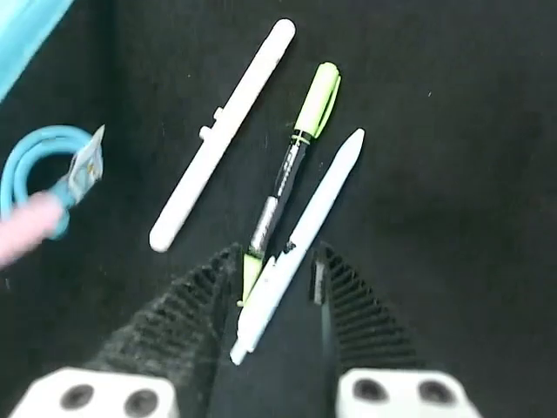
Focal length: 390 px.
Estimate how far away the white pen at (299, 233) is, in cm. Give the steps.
Actual size ≈ 14.6 cm
Edges: (231, 359), (355, 131)
Size in the image = √((355 - 231)² + (359 - 131)²) = 260 px
Distance = focal length · actual size / size in the image = 390 · 14.6 / 260 = 21.9 cm
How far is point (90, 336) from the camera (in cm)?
22.3
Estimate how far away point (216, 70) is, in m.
0.222
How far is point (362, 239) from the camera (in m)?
0.229
